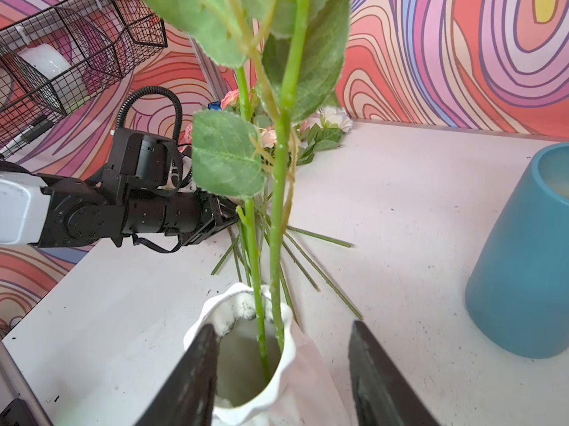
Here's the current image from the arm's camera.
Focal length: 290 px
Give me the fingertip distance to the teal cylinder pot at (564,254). 0.245m
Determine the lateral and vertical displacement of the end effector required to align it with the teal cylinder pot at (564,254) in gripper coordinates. right by 0.211m / down by 0.061m
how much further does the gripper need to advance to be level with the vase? 0.037m
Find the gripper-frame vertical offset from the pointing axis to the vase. down by 0.070m
